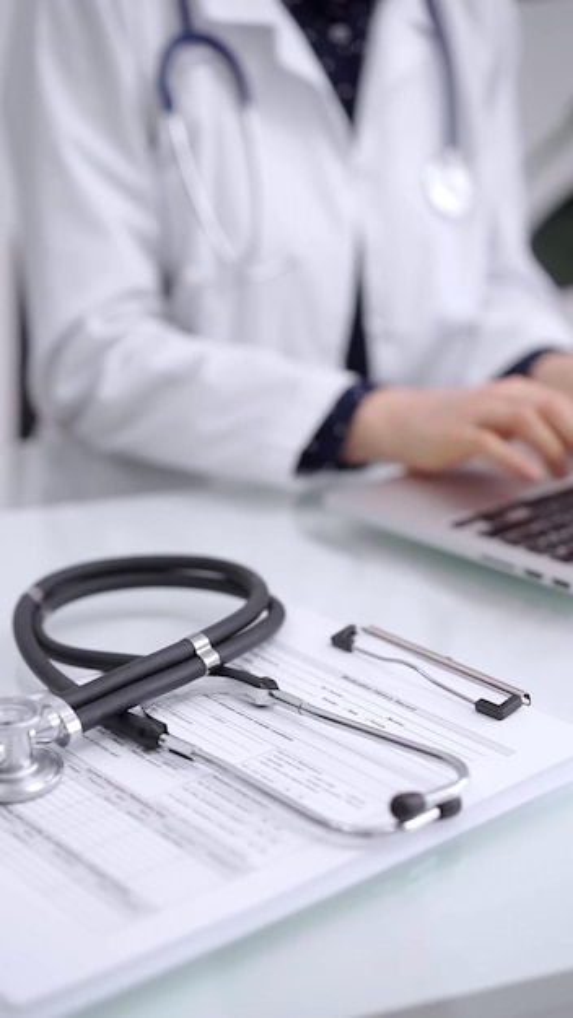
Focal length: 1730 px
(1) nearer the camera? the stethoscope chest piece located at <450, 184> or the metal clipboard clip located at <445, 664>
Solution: The closer one is the metal clipboard clip.
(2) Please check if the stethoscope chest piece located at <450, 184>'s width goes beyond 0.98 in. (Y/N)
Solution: Y
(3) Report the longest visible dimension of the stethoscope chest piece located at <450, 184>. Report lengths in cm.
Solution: 5.9 cm, roughly.
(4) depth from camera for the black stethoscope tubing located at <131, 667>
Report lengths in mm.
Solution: Roughly 831 mm from the viewpoint.
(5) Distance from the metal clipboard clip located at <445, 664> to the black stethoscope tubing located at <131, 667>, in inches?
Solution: Around 6.6 in.
